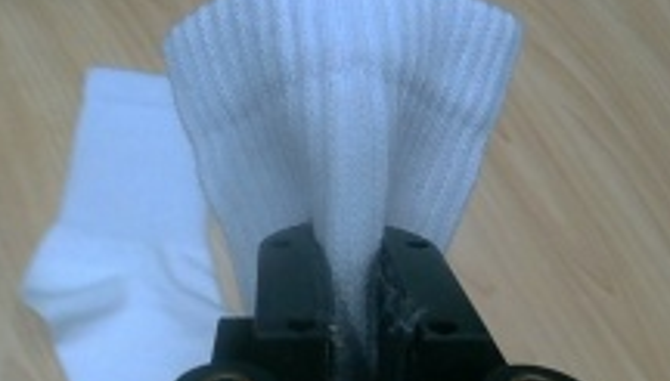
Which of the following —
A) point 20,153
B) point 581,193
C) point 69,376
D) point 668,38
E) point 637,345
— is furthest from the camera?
point 668,38

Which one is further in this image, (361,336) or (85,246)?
(85,246)

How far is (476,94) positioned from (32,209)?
24.9 centimetres

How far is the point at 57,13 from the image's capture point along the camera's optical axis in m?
0.370

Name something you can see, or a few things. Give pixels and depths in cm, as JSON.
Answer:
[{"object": "cuff", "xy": [339, 116], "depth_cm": 11.2}]

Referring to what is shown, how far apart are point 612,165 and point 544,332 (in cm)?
11.6

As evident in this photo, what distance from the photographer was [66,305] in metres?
0.290

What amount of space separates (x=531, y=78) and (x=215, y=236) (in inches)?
8.52

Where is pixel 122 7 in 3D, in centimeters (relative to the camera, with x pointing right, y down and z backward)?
(-12.0, -10.3, -38.1)

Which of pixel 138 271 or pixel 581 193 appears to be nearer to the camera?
pixel 138 271

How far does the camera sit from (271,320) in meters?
0.079

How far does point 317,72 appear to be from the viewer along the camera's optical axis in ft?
0.375

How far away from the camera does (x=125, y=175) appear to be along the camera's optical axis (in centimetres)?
32.9

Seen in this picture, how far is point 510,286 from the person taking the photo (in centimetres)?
34.8

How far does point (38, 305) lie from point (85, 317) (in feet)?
0.072

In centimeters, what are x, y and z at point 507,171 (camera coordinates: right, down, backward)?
(9.3, -0.9, -38.2)

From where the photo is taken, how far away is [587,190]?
387 millimetres

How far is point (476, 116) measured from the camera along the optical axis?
0.136 meters
